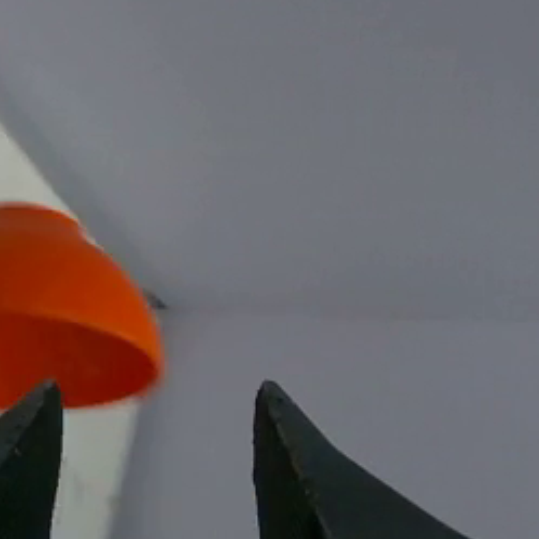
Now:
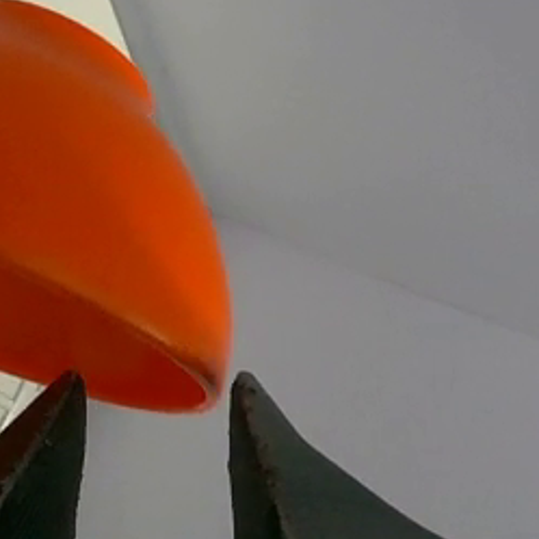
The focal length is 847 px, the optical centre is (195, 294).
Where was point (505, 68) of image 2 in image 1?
[303, 102]
